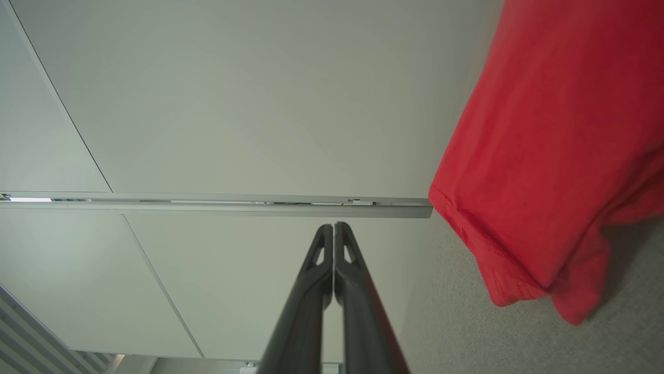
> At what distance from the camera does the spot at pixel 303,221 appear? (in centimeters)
roughly 82.5 centimeters
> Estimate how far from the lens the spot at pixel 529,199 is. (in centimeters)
roughly 14.8 centimeters
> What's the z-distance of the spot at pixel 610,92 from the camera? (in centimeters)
roughly 10.0 centimeters
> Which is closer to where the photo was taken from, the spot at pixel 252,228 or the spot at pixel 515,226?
the spot at pixel 515,226
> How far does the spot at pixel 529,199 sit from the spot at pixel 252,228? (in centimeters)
roughly 79.6 centimeters
